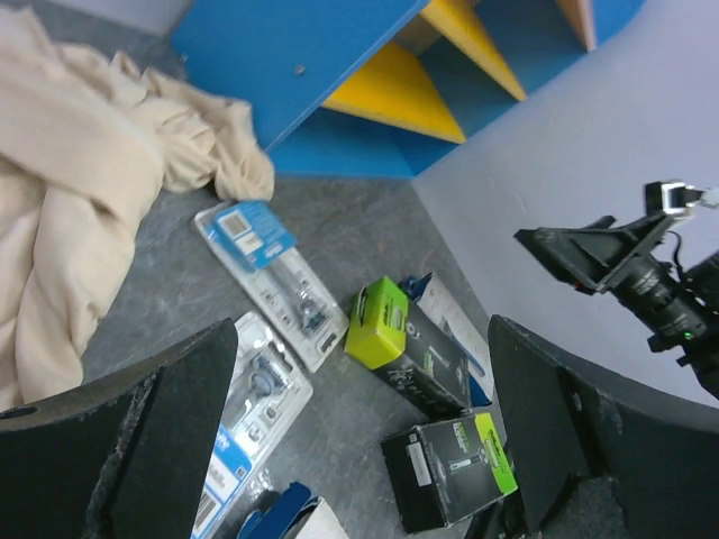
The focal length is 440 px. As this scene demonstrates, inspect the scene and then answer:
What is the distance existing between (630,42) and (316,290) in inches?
27.52

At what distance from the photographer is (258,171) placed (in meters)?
0.48

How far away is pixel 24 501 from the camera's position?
6.0 cm

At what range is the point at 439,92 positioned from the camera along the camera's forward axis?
2.910ft

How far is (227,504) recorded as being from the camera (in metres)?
0.30

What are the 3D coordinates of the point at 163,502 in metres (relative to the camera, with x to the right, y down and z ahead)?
(-0.044, 0.051, 0.096)

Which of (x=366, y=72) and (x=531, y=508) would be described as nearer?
(x=531, y=508)

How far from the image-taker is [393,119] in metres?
0.60

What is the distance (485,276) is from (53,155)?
78.3 cm

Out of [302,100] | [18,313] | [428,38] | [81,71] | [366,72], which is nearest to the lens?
[18,313]

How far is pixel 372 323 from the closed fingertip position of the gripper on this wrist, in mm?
354

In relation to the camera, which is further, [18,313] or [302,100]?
[302,100]

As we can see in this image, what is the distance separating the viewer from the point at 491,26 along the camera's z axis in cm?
82.0

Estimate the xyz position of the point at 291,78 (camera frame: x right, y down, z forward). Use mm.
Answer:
(-78, -202, 459)

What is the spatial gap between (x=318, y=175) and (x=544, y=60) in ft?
1.57

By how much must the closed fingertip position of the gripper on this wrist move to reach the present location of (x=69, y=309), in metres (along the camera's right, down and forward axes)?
(-0.183, 0.005, 0.121)

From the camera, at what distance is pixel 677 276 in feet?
1.56

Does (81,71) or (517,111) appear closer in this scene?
(81,71)

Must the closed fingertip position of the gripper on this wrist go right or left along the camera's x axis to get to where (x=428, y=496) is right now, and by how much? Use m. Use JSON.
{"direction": "right", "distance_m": 0.064}

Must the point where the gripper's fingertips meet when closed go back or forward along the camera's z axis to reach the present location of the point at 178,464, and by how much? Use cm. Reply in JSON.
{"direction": "back", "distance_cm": 4.6}

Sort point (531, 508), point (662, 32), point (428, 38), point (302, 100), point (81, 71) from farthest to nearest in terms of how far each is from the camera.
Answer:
1. point (428, 38)
2. point (662, 32)
3. point (302, 100)
4. point (81, 71)
5. point (531, 508)

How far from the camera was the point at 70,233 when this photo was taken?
0.29m

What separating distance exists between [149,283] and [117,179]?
88mm

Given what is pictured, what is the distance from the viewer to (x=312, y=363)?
0.46m

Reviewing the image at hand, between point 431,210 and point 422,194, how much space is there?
39 millimetres

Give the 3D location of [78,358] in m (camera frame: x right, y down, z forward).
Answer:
(-0.183, 0.056, 0.277)

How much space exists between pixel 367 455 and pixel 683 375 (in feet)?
2.19
